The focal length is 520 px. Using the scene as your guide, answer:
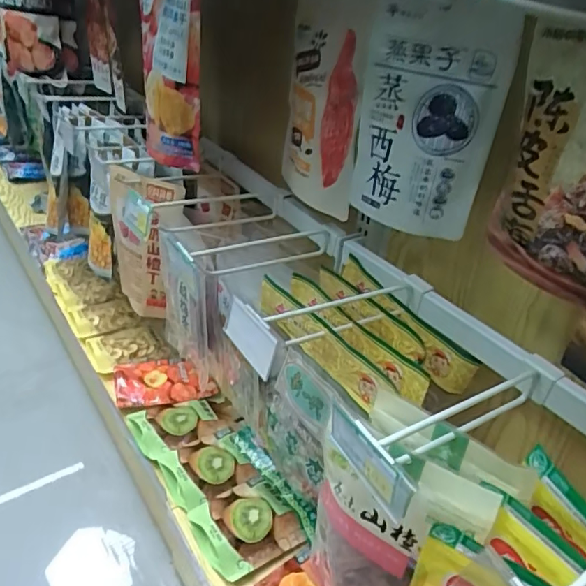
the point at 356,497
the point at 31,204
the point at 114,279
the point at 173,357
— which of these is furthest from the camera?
the point at 31,204

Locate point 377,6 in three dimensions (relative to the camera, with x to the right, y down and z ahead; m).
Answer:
(0.075, -0.256, 0.462)

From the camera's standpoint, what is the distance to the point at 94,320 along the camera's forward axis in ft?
3.233

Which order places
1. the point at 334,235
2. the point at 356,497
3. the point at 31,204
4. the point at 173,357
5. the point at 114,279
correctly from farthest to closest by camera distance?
the point at 31,204 → the point at 114,279 → the point at 173,357 → the point at 334,235 → the point at 356,497

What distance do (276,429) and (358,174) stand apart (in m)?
0.311

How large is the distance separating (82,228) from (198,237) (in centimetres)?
44.8

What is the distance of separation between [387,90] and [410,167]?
0.247 feet

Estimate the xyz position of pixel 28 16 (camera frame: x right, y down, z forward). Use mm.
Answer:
(-552, -578, 1063)

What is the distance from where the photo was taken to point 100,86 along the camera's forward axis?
3.412 ft

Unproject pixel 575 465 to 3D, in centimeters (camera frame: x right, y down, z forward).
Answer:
(27.9, 17.1, 52.5)

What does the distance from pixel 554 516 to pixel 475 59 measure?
14.57 inches

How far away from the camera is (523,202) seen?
384 millimetres

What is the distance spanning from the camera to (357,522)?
0.439m

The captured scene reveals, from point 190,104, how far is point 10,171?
1.288 metres

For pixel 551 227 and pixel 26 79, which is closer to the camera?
pixel 551 227

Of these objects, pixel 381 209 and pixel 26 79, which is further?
pixel 26 79

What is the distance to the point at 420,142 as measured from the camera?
1.548ft

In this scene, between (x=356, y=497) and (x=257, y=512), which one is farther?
(x=257, y=512)

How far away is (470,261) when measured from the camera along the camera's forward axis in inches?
22.20

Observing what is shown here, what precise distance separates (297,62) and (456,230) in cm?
26.9

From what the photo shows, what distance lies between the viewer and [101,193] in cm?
85.1

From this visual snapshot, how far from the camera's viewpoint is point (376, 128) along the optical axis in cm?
50.6

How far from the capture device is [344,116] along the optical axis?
563 millimetres
